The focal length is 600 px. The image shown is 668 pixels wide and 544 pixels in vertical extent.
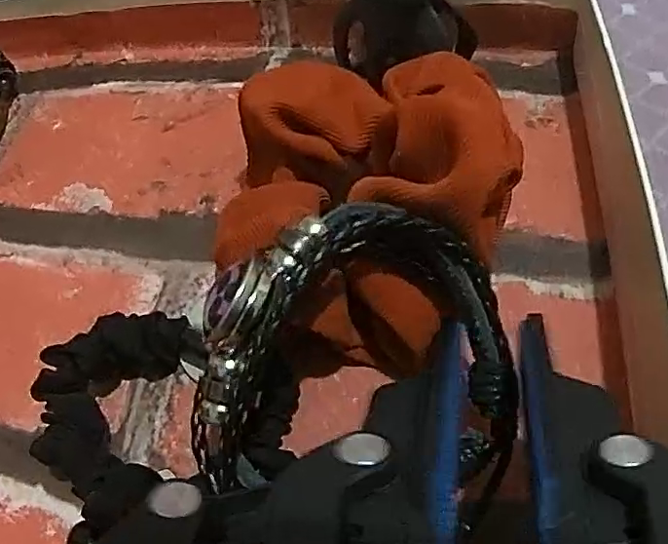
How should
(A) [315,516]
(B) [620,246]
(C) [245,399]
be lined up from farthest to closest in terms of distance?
1. (B) [620,246]
2. (C) [245,399]
3. (A) [315,516]

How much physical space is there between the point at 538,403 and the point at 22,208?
18.6cm

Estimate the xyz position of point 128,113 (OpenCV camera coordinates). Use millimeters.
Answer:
(-82, -57, 219)

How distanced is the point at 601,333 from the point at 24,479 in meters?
0.158

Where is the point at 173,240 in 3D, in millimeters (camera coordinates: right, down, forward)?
(-49, -8, 181)

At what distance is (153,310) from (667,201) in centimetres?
15.6

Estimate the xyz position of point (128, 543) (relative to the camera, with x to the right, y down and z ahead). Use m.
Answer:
(-0.028, 0.034, 0.068)

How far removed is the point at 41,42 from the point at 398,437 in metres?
0.255

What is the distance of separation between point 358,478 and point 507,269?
0.097m

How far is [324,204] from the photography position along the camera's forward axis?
15.3 centimetres

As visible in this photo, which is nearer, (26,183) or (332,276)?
(332,276)

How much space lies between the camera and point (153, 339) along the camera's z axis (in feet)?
0.480

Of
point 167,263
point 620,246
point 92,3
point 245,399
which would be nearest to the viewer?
point 245,399

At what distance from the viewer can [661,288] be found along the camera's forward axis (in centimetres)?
11.3

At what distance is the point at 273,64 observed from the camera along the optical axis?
225 millimetres

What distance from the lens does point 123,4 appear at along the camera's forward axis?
229 millimetres

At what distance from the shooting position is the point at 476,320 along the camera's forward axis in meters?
0.119

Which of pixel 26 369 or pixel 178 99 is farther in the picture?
pixel 178 99

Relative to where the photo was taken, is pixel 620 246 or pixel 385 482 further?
pixel 620 246

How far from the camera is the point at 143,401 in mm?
151

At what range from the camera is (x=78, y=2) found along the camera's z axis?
23.2 centimetres

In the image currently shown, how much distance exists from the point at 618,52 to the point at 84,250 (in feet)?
0.690

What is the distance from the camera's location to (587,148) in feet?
0.590
